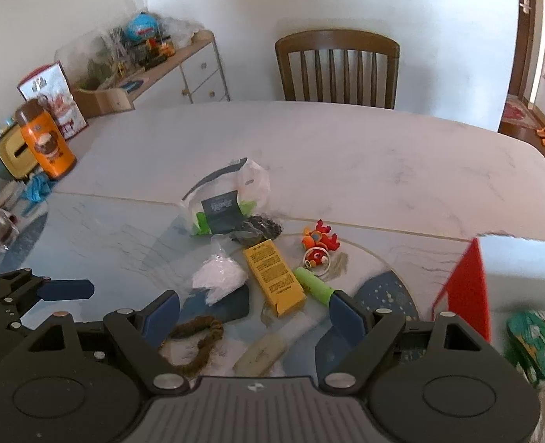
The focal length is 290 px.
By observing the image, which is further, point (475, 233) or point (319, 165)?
point (319, 165)

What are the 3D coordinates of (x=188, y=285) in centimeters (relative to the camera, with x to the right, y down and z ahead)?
(-9.3, 7.1, 30.9)

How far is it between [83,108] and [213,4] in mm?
690

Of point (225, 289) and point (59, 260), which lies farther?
point (59, 260)

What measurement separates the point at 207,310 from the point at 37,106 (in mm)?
546

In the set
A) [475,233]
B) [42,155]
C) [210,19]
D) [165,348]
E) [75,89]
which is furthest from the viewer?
[210,19]

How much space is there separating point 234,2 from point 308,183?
1008mm

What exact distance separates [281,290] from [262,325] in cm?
4.3

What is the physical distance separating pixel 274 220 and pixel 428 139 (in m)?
0.299

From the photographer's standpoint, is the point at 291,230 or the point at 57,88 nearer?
the point at 291,230

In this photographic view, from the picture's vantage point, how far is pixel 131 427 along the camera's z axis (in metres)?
0.038

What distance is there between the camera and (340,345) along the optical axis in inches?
9.59

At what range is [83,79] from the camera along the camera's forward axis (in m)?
0.744

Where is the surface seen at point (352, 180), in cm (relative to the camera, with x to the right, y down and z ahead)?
(10.8, -5.5, 38.3)

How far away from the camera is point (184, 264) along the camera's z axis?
1.079ft

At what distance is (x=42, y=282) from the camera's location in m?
0.190

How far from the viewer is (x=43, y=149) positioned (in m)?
0.459

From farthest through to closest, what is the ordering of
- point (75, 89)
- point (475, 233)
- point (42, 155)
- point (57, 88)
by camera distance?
point (75, 89), point (57, 88), point (42, 155), point (475, 233)

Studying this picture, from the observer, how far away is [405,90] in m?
1.045

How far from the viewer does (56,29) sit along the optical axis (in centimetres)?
63.2

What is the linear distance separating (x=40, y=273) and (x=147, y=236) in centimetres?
20.5

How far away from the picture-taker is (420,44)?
0.878m

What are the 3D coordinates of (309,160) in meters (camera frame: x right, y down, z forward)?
(0.055, -0.089, 0.421)
